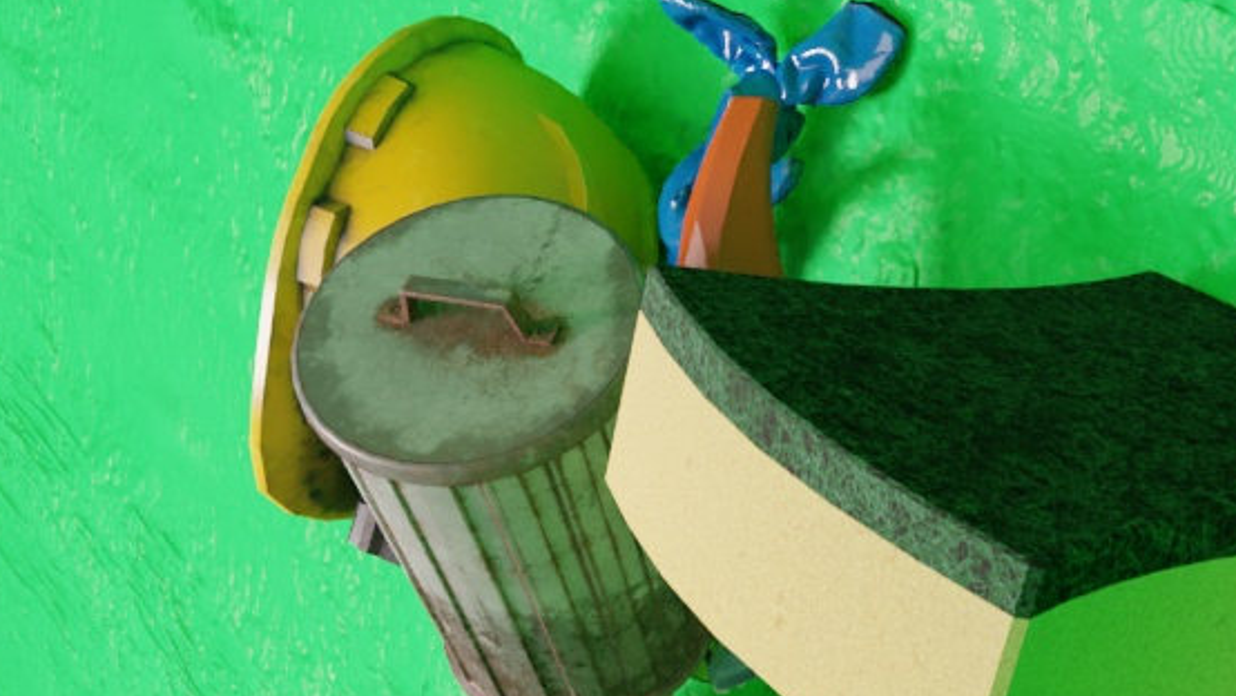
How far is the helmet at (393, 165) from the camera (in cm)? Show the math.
Endpoints: (254, 476), (632, 151)
Physical span ~ 23.7 cm
Span in the image = sqrt((632 - 254)**2 + (476 - 151)**2) = 499 px
Focal length ~ 2050 px
Distance = focal length * physical span / span in the image = 2050 * 23.7 / 499 = 97.4 cm
